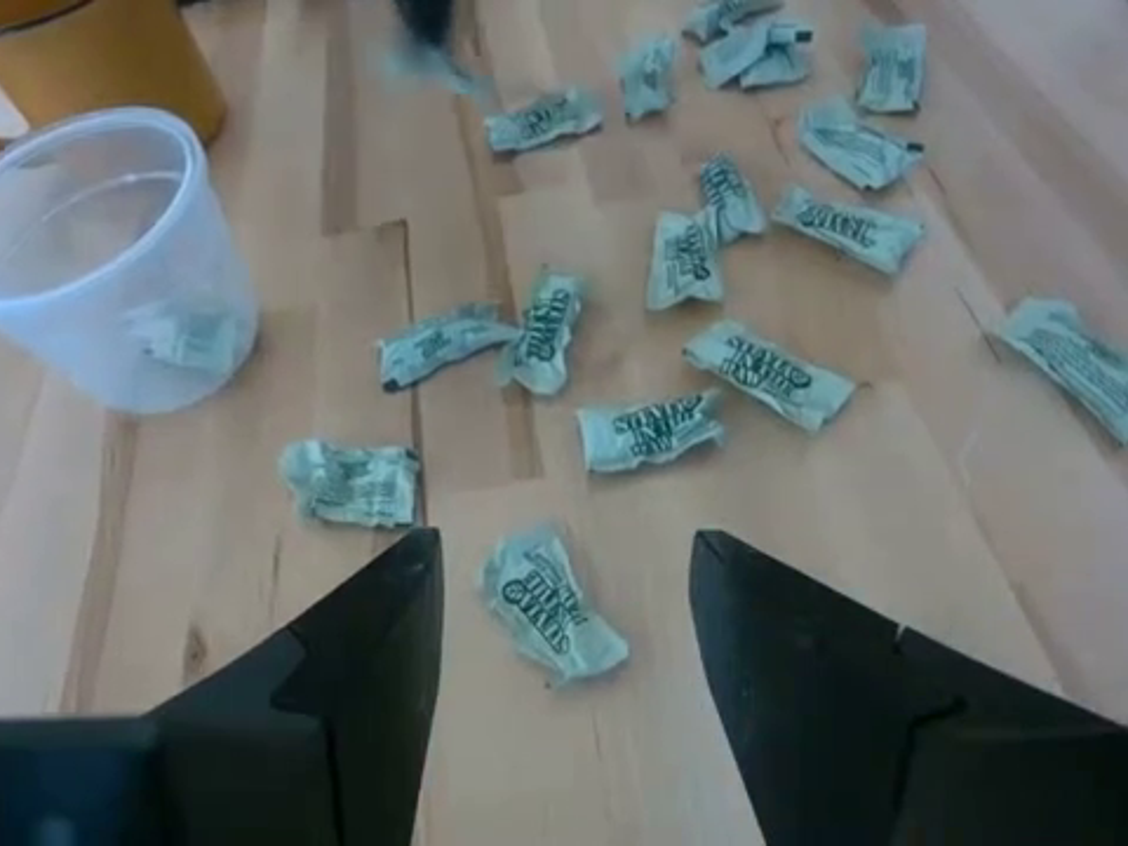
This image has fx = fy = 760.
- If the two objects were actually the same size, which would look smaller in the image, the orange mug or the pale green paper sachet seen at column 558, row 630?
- The orange mug.
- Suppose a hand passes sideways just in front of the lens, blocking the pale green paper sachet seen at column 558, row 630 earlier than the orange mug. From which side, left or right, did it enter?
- Right.
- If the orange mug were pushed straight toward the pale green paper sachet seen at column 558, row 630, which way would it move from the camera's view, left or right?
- Right.
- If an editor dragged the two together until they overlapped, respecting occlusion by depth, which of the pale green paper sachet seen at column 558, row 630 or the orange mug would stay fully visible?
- The pale green paper sachet.
